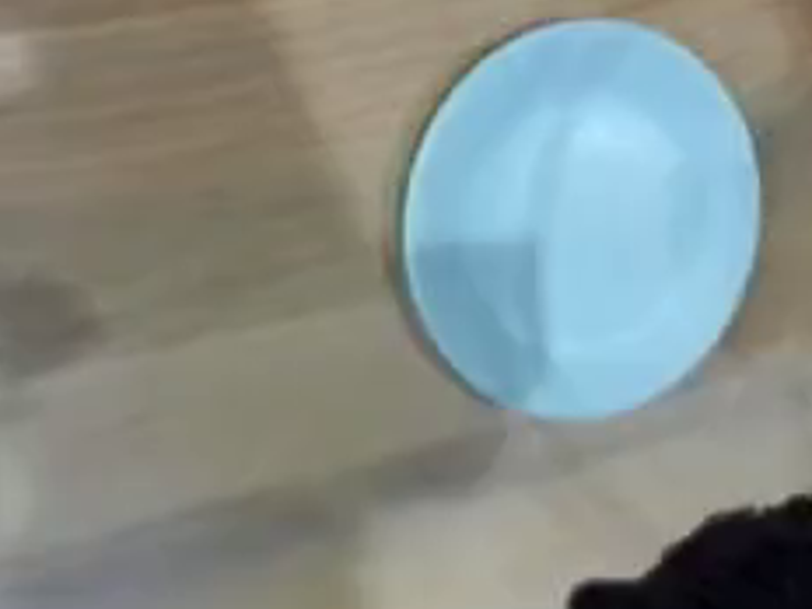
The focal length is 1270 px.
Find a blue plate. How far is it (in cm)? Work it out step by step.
Pixel: (582, 215)
Opposite edges: (577, 19), (577, 421)
Size in pixels = 421 - 19 = 402 px
Real size ≈ 11.7 cm
Depth = focal length · real size / size in pixels = 1270 · 11.7 / 402 = 37.0 cm
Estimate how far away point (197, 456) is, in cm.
35.1
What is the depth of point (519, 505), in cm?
39.7
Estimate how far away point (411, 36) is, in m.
0.35
